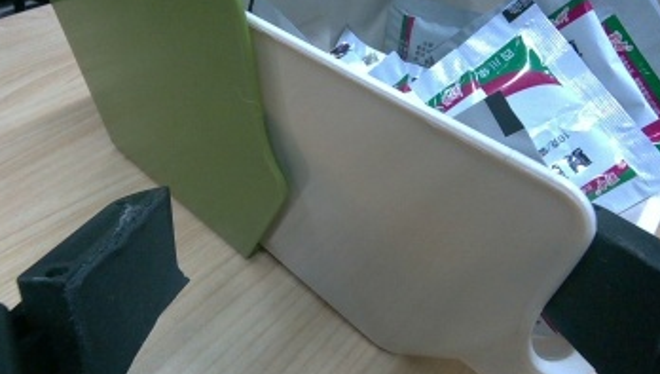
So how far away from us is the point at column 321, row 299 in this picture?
~17.8 cm
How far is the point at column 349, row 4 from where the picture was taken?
~21.1 cm
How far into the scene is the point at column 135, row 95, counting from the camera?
~17.2 cm
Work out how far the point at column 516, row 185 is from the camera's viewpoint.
~7.0 cm
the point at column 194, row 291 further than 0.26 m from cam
no
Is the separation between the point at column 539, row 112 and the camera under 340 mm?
yes
